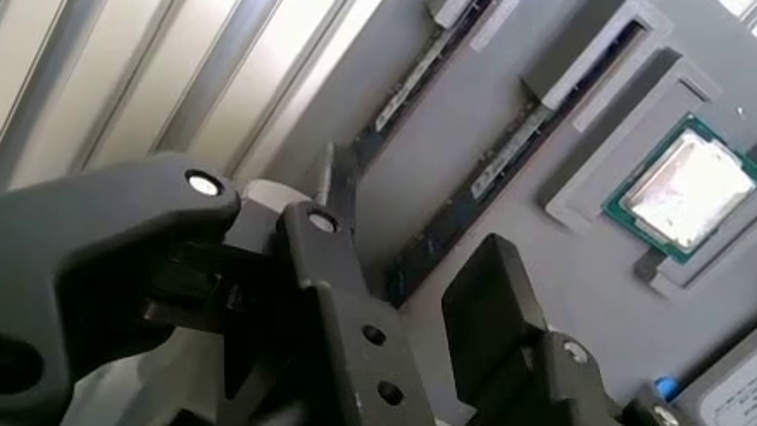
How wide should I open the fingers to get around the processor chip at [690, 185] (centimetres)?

That'd be about 4 centimetres.

